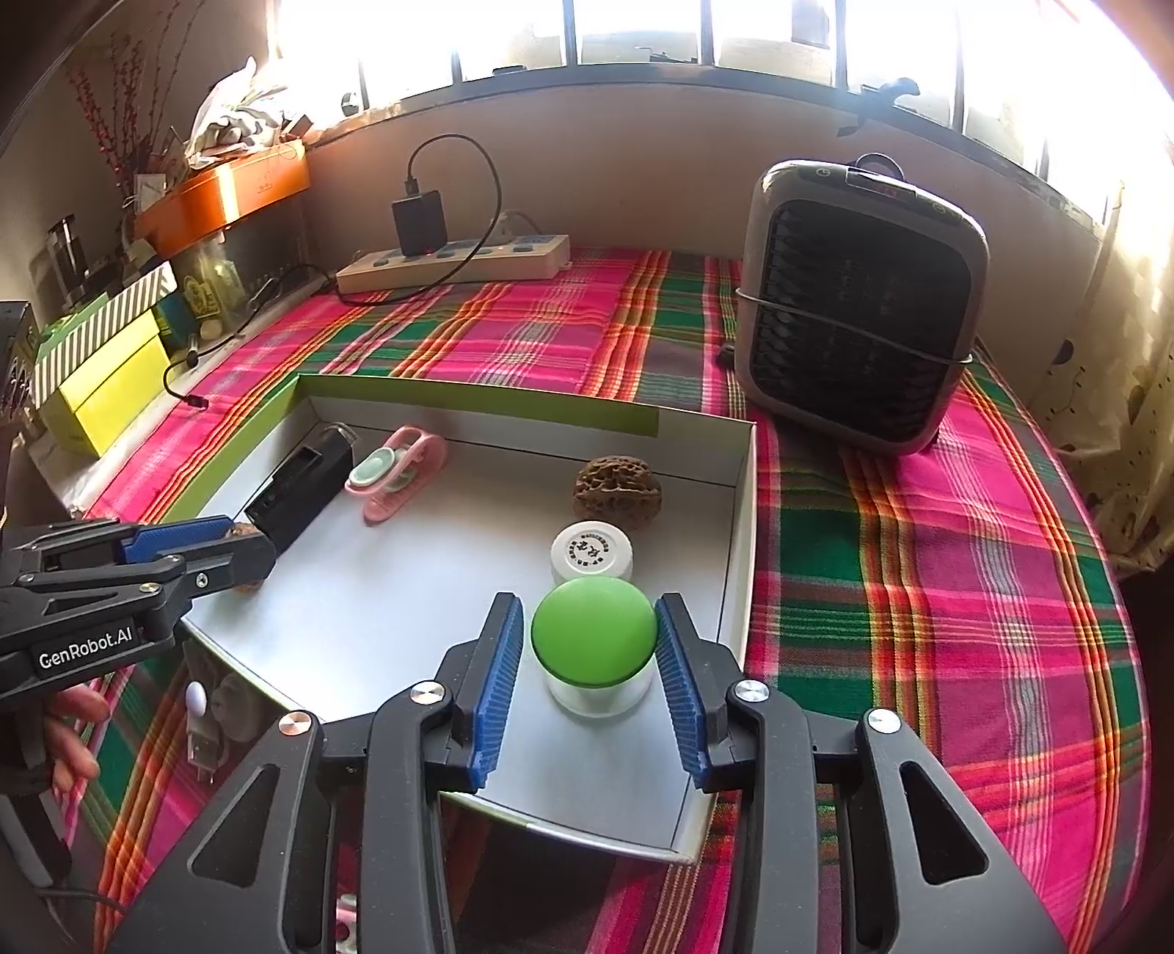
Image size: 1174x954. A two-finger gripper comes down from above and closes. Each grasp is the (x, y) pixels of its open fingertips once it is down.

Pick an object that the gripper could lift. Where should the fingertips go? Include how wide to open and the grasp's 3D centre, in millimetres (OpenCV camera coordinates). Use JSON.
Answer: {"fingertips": [[586, 789], [588, 889]], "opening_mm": 30, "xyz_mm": [1, 90, 91]}

